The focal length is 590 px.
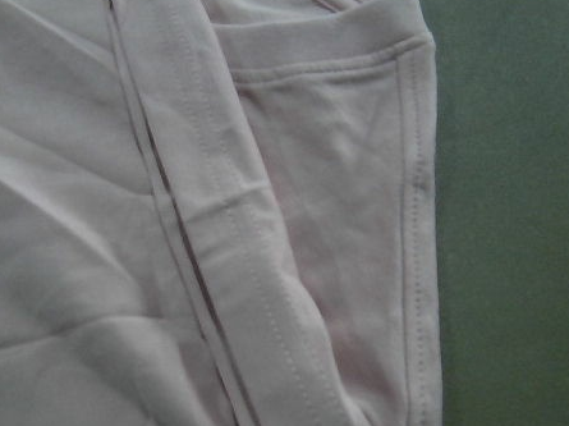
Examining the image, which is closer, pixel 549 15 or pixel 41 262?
pixel 41 262

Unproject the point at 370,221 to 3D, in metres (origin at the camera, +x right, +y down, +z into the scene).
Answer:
(0.025, 0.003, 0.177)

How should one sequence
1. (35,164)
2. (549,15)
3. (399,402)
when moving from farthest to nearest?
(549,15), (35,164), (399,402)

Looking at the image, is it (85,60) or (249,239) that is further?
(85,60)

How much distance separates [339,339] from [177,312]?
46mm

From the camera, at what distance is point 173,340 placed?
0.533 ft

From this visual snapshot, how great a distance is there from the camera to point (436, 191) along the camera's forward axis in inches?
7.16

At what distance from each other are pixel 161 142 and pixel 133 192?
18 mm

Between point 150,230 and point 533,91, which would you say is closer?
point 150,230

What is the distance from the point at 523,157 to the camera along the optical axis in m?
0.187

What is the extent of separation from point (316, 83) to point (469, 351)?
0.306 feet

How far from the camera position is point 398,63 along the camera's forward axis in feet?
0.643

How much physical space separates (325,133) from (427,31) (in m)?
0.050

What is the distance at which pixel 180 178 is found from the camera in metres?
0.179

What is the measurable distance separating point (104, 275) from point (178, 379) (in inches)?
1.47

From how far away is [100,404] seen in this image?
155 millimetres

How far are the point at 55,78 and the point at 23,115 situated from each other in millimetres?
16

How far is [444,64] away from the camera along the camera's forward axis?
0.650 feet

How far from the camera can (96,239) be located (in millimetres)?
172

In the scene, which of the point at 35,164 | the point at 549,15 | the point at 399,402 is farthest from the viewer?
the point at 549,15

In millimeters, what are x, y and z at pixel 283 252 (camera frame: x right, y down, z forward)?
(0, 11, 170)

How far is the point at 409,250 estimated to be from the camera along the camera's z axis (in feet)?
0.570

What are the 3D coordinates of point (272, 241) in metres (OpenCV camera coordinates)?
(-0.003, 0.008, 0.170)
